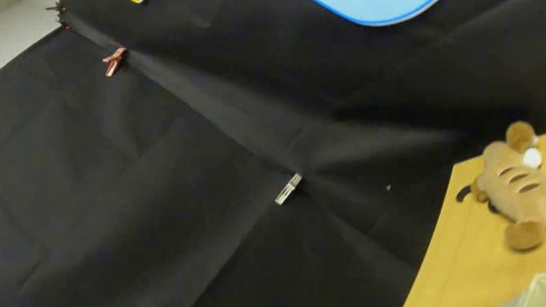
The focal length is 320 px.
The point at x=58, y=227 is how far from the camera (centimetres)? 65.6 centimetres
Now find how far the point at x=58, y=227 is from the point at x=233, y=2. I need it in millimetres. 738 millimetres
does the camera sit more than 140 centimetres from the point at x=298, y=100 nope
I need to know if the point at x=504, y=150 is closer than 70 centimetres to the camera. yep
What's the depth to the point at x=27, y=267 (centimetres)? 57.0 centimetres
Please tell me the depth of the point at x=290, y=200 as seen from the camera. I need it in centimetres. 87.9 centimetres
